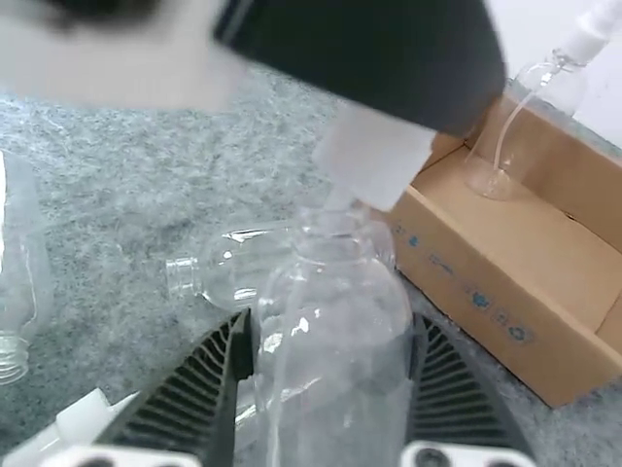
Input: Less than 20 centimeters from the camera: is that where the point at (557, 182) is?
(a) Yes
(b) No
Output: b
Input: Need depth of the point at (529, 136) from the camera.
(a) 33.7 centimeters
(b) 19.7 centimeters
(c) 57.7 centimeters
(d) 11.5 centimeters
Output: a
Input: Note to self: check how much farther the point at (549, 121) is from the camera than the point at (592, 335).
(a) 17.6 centimeters
(b) 12.2 centimeters
(c) 25.4 centimeters
Output: b
Input: Depth estimate for the point at (51, 231), please.
(a) 49.1 centimeters
(b) 25.1 centimeters
Output: b
Input: How far are the point at (412, 416) and the point at (340, 346) from each other?
(a) 10.8 centimeters
(b) 3.2 centimeters
(c) 1.7 centimeters
(d) 5.8 centimeters
Output: b
